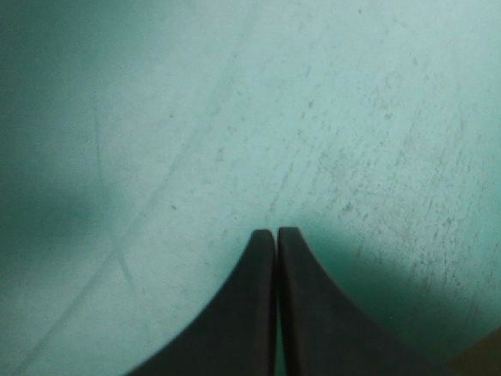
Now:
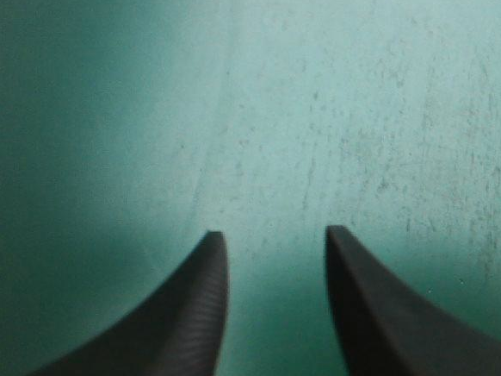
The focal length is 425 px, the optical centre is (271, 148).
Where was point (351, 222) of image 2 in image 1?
[309, 235]
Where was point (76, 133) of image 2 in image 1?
[66, 69]
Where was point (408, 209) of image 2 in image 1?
[363, 236]
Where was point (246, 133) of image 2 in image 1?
[237, 121]
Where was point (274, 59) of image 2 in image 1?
[282, 57]
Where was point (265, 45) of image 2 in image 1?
[278, 40]
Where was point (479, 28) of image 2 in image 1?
[468, 86]
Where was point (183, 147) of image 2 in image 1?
[172, 116]
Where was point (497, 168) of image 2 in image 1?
[449, 220]
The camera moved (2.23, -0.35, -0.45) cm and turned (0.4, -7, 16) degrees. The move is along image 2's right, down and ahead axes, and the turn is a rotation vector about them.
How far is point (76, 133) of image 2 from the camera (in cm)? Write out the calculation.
Match in image 1: (66, 69)
Lens distortion: small
Corrected for the turn = (66, 69) rotated by (-0.4, 7, -16) degrees = (114, 125)
Parallax in x = 114 - 76 = 38 px
Pixels from centre = 114 - 271 = -157 px
Depth = (focal length · move right - pixels from centre · move ahead) / parallax = (425 · 2.23 - (-157) · (-0.45)) / 38 = (947.75 - 70.65) / 38 = 877.1 / 38 = 23.1 cm
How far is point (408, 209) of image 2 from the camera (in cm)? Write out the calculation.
Match in image 1: (363, 236)
Lens distortion: small
Corrected for the turn = (363, 236) rotated by (-0.4, 7, -16) degrees = (441, 205)
Parallax in x = 441 - 408 = 33 px
Pixels from centre = 441 - 271 = 170 px
Depth = (focal length · move right - pixels from centre · move ahead) / parallax = (425 · 2.23 - 170 · (-0.45)) / 33 = (947.75 - (-76.5)) / 33 = 1024.25 / 33 = 31.0 cm
